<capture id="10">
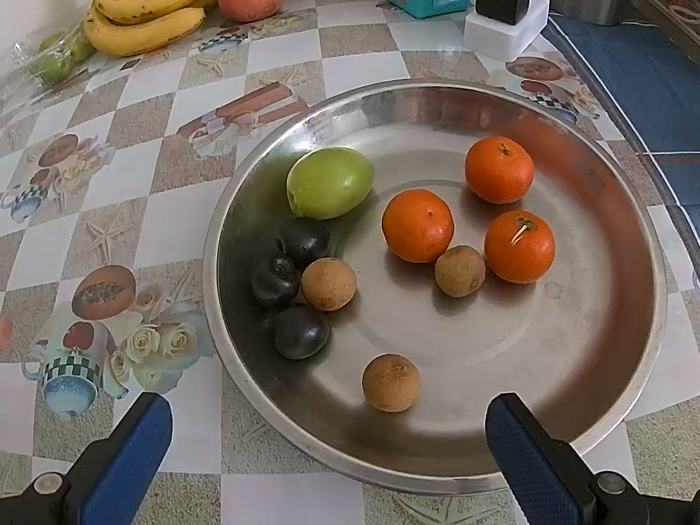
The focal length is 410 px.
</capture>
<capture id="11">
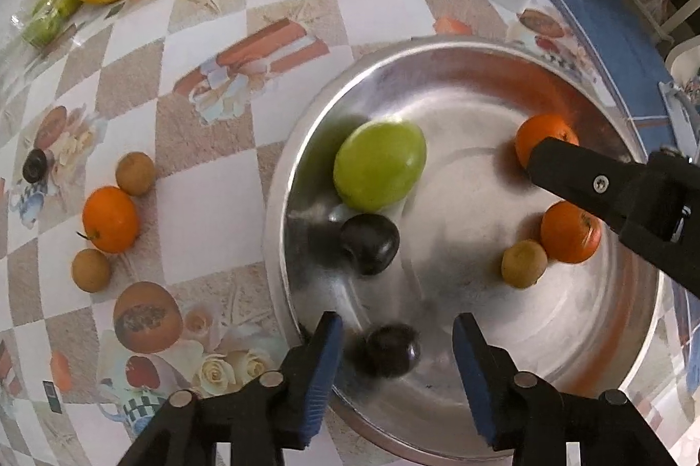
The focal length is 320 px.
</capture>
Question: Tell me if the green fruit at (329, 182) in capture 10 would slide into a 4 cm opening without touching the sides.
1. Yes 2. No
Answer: 2

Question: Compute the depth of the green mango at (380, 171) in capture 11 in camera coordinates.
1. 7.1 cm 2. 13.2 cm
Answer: 2

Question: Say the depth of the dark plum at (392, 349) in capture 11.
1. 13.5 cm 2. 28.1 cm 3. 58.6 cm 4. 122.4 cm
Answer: 1

